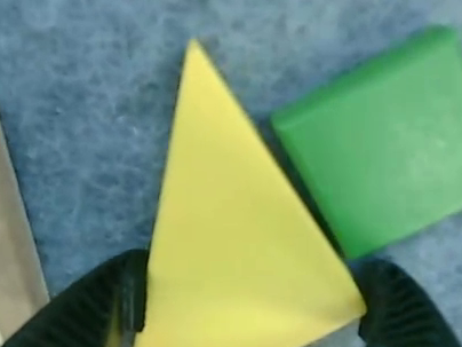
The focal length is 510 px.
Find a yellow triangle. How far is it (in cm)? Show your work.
Pixel: (248, 282)
Opposite edges: (153, 236), (348, 271)
Size in pixels = √((348 - 153)² + (271 - 236)²) = 198 px
True size ≈ 4.0 cm
Distance from the camera = focal length × true size / size in pixels = 510 × 4.0 / 198 = 10.3 cm
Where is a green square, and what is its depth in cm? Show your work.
Pixel: (393, 150)
Opposite edges: (358, 68), (435, 222)
Size in pixels = √((435 - 358)² + (222 - 68)²) = 172 px
True size ≈ 3.4 cm
Distance from the camera = focal length × true size / size in pixels = 510 × 3.4 / 172 = 10.1 cm
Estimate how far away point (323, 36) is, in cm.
9.9
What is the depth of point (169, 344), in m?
0.114
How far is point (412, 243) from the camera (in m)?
0.113
